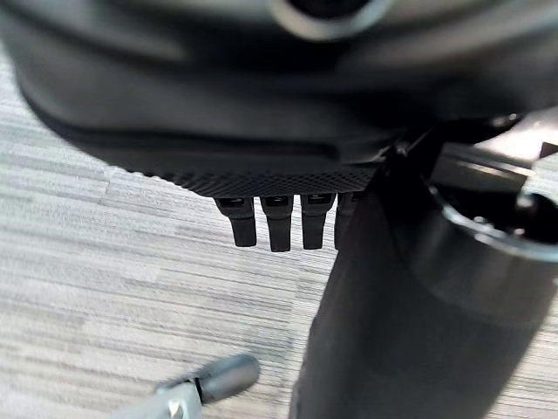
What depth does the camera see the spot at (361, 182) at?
8.7cm
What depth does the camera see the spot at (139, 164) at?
6.8cm
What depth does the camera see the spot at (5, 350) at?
52.8cm
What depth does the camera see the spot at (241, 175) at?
7.9cm
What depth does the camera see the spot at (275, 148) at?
6.4cm
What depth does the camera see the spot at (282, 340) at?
59.6cm
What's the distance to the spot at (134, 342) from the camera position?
55.7cm
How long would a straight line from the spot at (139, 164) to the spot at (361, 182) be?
6.5cm
